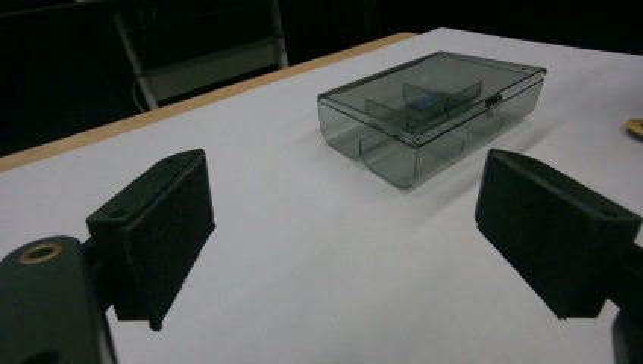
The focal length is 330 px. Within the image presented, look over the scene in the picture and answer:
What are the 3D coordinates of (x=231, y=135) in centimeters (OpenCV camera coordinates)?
(-10.3, -5.3, 37.4)

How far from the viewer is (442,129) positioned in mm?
243

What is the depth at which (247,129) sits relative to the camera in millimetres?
382

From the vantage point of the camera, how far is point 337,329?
178 mm

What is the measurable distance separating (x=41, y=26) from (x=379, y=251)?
173.2 cm

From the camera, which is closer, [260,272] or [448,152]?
[260,272]

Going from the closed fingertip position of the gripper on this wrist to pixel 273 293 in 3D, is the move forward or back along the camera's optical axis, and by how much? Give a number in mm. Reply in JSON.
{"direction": "forward", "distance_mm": 93}

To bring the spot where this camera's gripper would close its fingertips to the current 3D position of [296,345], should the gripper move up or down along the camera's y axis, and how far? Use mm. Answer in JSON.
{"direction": "down", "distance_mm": 91}

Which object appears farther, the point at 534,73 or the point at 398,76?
the point at 398,76

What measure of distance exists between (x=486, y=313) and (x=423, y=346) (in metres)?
0.041

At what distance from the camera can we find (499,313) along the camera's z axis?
0.177 meters

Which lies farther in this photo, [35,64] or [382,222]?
[35,64]

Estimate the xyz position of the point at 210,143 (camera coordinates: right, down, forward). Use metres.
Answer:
(-0.124, -0.043, 0.363)

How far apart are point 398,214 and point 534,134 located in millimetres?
182

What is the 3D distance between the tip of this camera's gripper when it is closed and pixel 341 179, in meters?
0.179

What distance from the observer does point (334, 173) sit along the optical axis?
0.966 ft

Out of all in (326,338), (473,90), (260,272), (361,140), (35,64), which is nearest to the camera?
(326,338)

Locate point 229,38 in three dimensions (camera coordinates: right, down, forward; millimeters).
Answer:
(-489, -763, 1741)

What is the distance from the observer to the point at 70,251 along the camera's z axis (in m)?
0.062

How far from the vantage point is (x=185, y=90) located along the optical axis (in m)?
1.706

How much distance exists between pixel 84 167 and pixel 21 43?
145.0cm

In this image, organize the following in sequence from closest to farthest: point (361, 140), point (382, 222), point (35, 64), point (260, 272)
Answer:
point (260, 272) < point (382, 222) < point (361, 140) < point (35, 64)

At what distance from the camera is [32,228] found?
271 mm

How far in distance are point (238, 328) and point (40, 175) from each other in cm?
30.8

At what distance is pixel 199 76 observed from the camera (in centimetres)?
172.0

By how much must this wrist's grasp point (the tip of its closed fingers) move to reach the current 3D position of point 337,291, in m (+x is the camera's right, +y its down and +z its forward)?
(0.005, 0.071, 0.090)

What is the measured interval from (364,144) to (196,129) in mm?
218
